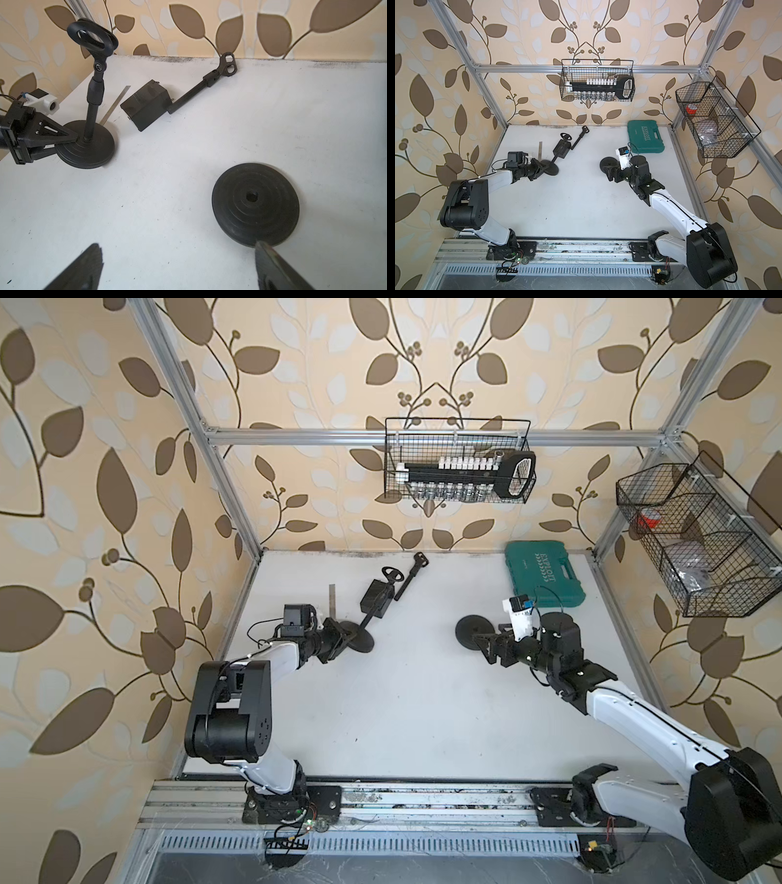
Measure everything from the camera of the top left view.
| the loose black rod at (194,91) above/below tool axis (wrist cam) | 2.5 centimeters up |
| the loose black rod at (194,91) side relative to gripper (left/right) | right |
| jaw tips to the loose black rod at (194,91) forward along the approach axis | 36.4 centimeters |
